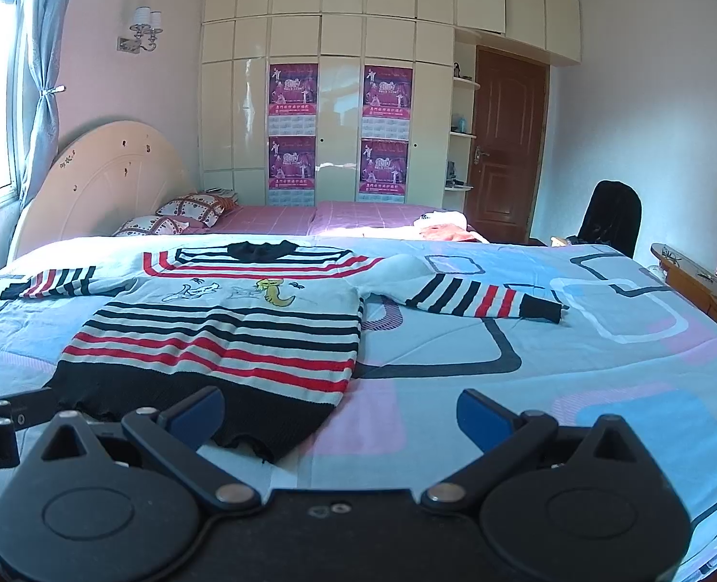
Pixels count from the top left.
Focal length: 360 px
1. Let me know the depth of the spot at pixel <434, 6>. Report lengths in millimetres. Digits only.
2239
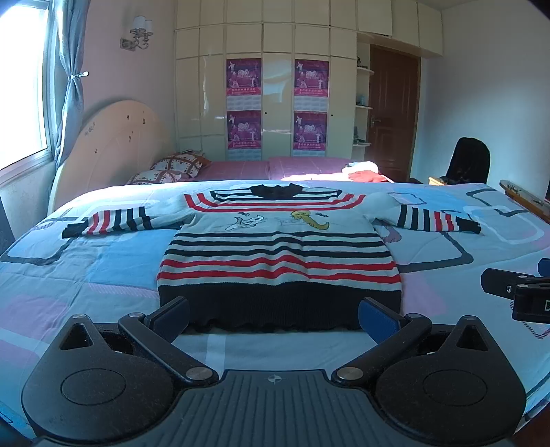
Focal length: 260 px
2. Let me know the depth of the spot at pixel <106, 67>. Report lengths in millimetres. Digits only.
1139
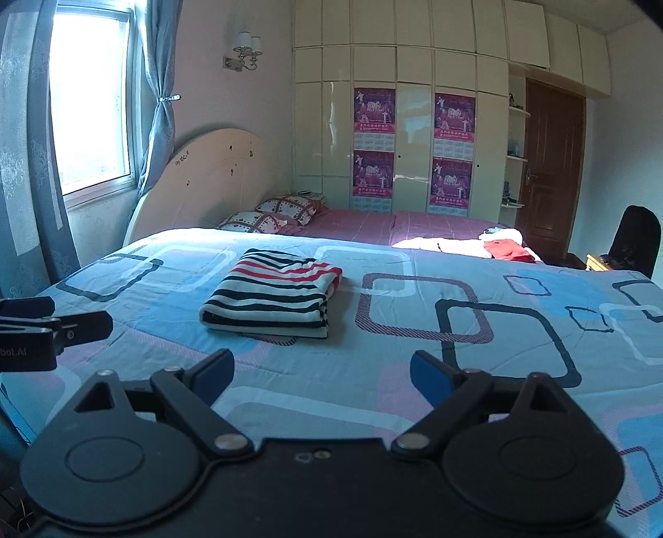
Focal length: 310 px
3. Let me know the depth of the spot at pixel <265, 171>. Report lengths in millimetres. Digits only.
2342
